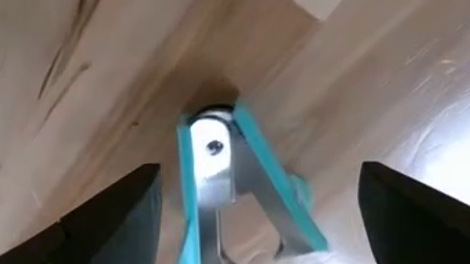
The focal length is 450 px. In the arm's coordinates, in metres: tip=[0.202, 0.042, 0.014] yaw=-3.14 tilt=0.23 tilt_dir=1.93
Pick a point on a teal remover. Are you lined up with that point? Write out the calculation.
Teal remover: at (231, 186)
Where the gripper would land: (259, 147)
Gap right in the picture ≈ -0.008 m
Gap up in the picture ≈ -0.012 m
Picture right, in the arm's axes = (cos(yaw), sin(yaw)) = (cos(-3.14), sin(-3.14)) = (-1.000, -0.002)
Picture up, in the arm's axes = (-sin(yaw), cos(yaw)) = (0.002, -1.000)
Move = gap right × picture right + gap up × picture up = -0.008 × (-1.000, -0.002) + (-0.012) × (0.002, -1.000) = (0.008, 0.012) m
Target = tip + move = (0.202, 0.042) + (0.008, 0.012) = (0.210, 0.054) m
Distance to move = √(0.008² + 0.012²) = 0.014 m
Lined up (within 0.02 m)? 0.014 < 0.02, so yes
